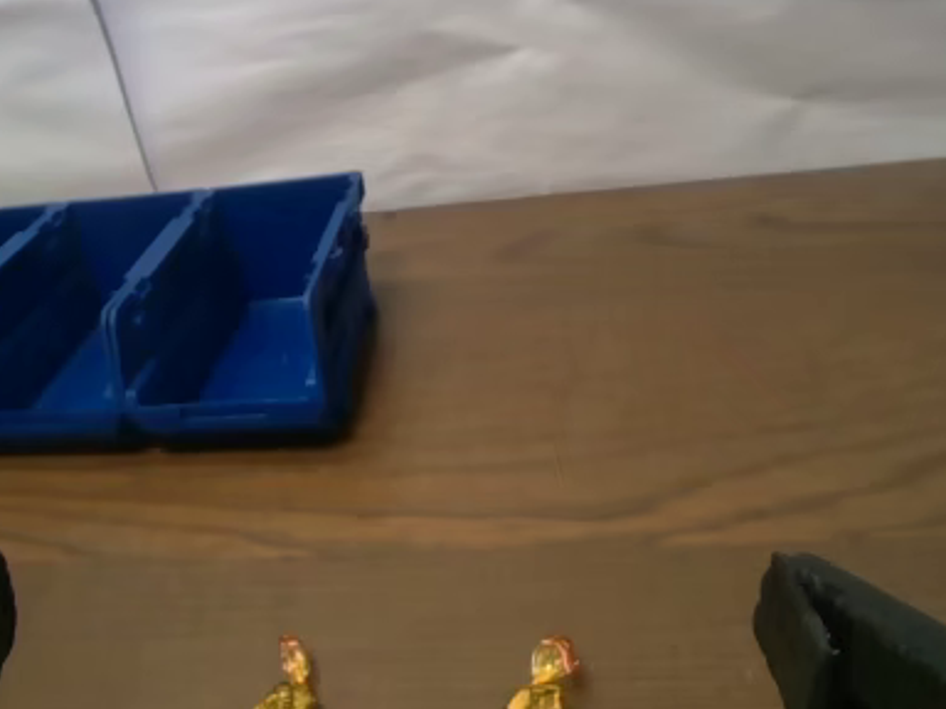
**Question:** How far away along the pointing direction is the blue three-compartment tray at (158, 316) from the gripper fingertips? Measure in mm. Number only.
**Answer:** 277

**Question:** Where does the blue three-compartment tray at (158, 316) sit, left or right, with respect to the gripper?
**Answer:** left

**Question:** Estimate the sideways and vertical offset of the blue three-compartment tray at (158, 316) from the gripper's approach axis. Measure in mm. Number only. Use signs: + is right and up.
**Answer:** [-122, -121]

